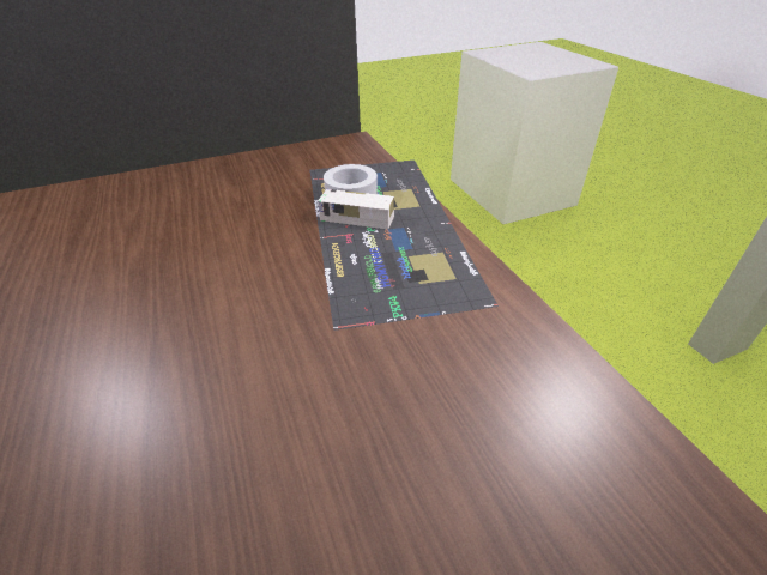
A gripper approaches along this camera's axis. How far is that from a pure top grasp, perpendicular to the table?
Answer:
50°
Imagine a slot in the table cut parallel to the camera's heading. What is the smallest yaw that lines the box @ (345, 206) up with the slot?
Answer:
75°
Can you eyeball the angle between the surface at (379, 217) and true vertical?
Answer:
0°
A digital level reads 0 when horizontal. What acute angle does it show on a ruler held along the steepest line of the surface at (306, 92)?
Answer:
90°
